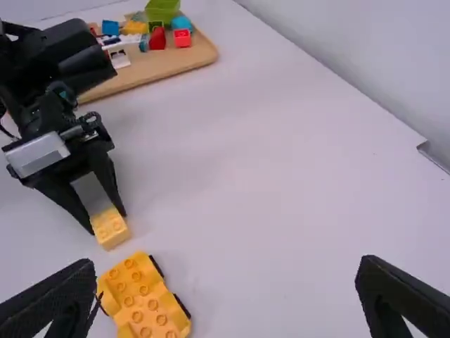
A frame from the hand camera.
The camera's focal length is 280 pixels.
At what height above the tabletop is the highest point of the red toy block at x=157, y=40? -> Approximately 3.4 cm
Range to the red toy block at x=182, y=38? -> Approximately 53.6 cm
